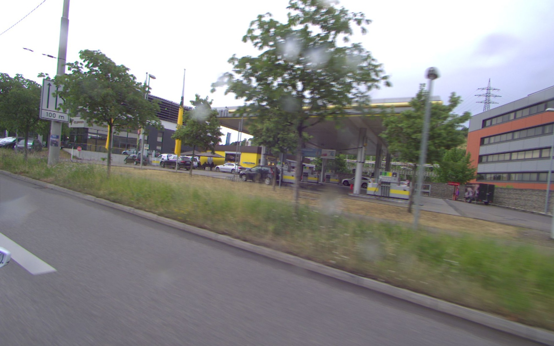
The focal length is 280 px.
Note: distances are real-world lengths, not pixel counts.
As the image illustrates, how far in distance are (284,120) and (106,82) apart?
832 cm

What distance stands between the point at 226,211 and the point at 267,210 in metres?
1.13

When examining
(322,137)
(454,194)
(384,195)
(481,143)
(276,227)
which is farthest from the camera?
(481,143)

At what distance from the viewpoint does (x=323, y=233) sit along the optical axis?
20.7 ft

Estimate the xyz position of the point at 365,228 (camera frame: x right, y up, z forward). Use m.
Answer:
(1.97, -1.03, 6.41)

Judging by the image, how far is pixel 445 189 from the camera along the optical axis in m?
38.5

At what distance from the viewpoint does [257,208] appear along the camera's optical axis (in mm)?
7993

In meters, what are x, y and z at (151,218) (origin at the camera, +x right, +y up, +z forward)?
(-3.42, -0.99, 7.69)

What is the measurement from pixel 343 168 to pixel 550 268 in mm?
44333

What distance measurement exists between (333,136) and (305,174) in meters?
6.77

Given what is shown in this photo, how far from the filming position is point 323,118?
720cm

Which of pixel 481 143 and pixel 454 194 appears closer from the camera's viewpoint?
pixel 454 194

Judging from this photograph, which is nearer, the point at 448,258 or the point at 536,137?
the point at 448,258

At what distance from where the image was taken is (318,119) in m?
7.02

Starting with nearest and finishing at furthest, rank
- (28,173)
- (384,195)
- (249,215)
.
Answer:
(249,215), (28,173), (384,195)

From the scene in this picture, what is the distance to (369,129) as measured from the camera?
21968 millimetres

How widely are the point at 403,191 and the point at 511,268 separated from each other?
1602 cm

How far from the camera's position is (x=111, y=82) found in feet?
38.4

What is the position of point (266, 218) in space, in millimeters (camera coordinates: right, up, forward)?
(-297, -960, 7403)

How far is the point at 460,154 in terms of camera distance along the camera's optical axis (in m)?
42.8

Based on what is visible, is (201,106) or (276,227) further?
(201,106)

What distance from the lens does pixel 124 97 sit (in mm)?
11639

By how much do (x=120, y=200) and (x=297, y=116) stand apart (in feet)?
19.7
